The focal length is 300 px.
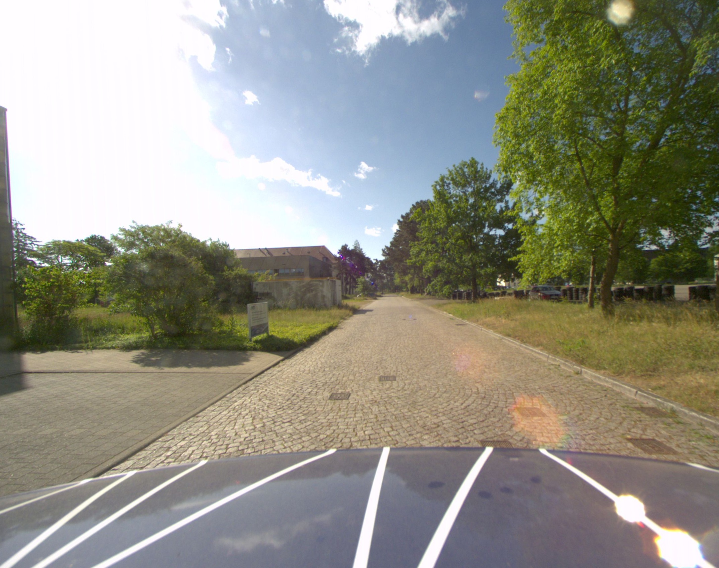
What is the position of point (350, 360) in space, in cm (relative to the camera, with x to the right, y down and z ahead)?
(-19, 193, 764)

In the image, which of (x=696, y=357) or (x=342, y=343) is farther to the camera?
(x=342, y=343)

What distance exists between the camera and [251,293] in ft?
81.5

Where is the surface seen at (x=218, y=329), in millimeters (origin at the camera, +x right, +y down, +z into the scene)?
(-5710, 1890, 13048)

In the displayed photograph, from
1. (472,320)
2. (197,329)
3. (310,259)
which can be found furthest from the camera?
(310,259)

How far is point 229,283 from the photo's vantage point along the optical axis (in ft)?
74.6

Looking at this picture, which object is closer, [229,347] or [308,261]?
[229,347]

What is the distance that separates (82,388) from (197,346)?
10.8ft

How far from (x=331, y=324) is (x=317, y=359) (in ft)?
21.2

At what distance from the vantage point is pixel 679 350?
5.10m

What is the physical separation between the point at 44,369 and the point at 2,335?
4.44 meters

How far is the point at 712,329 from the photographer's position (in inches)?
237

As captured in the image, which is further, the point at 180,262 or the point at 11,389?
the point at 180,262

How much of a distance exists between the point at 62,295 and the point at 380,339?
36.9 ft

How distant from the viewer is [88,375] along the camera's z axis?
267 inches

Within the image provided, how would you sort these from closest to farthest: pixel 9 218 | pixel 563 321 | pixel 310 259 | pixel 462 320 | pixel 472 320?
pixel 563 321, pixel 472 320, pixel 462 320, pixel 9 218, pixel 310 259

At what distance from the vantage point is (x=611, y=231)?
870 centimetres

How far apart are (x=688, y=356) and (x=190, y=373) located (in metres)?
9.66

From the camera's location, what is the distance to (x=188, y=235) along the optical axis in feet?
83.7

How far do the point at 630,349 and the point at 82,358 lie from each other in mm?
13189

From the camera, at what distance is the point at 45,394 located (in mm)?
5727

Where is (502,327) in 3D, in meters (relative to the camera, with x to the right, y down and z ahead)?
(5.24, 1.56, 10.55)

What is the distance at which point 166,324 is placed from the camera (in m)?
10.2
